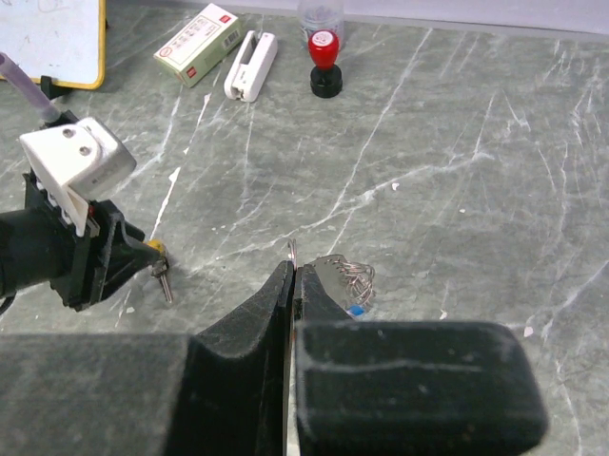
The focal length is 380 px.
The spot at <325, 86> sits 0.46 m from the camera.
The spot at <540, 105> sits 0.44 m from the camera.
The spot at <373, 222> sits 0.41 m from the camera.
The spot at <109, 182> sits 0.25 m from the camera.
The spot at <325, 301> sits 0.10 m from the camera.
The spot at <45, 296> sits 0.41 m from the camera.
